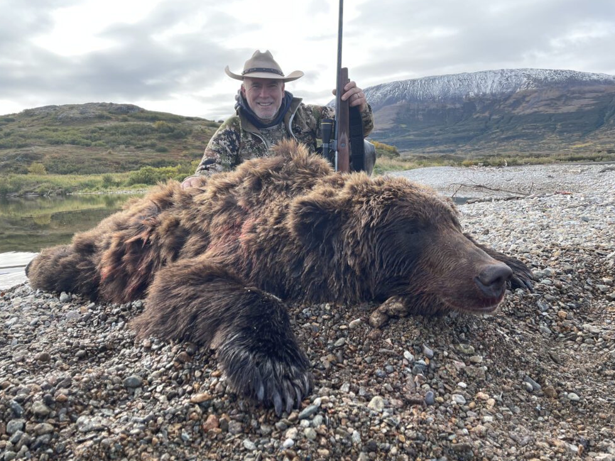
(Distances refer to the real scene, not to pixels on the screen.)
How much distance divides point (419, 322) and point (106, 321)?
7.40 ft

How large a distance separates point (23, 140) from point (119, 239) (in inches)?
2274

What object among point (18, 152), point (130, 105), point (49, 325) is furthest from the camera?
point (130, 105)

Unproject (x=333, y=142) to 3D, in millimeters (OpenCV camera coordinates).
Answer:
(291, -993, 5005)

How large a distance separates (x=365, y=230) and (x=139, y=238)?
6.22 feet

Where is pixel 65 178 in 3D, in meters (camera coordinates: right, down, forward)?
(-17.42, -3.72, 31.46)

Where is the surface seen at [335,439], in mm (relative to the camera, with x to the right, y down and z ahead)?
(115, 857, 1797)

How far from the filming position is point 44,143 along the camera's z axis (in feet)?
166

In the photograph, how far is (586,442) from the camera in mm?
1889

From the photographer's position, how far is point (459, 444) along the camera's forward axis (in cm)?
179

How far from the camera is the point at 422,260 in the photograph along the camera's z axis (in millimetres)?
2681

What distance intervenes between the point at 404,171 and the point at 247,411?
82.8 ft

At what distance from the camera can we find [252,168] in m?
3.30

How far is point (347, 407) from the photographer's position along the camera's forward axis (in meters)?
1.95

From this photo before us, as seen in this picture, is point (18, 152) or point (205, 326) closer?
point (205, 326)

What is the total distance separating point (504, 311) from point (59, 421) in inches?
107

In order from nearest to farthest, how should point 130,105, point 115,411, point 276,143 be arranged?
1. point 115,411
2. point 276,143
3. point 130,105

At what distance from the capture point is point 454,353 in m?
2.43

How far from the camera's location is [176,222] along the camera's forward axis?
11.2 feet

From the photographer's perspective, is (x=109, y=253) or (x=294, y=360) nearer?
(x=294, y=360)

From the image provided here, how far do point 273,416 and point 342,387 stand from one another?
0.37m

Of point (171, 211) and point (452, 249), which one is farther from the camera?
point (171, 211)

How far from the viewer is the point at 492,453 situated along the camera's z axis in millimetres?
1775
